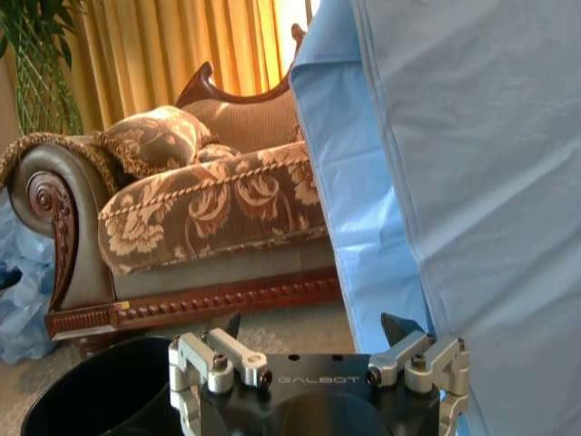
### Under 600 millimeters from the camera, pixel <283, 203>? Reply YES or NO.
NO

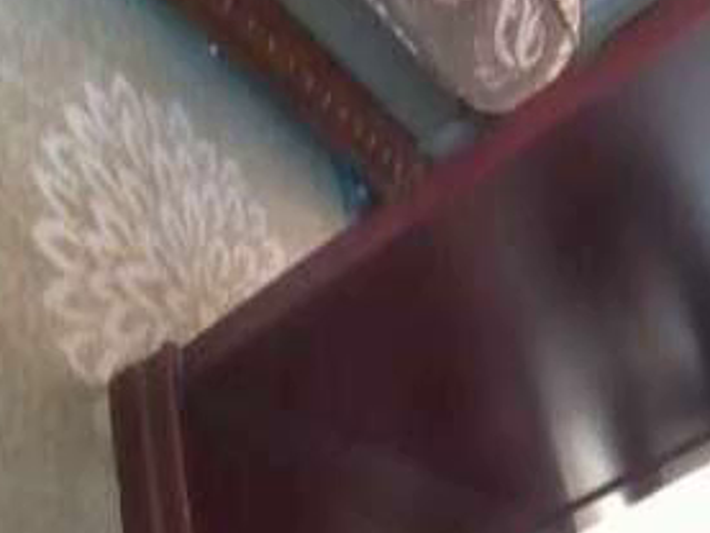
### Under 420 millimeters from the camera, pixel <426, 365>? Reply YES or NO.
NO

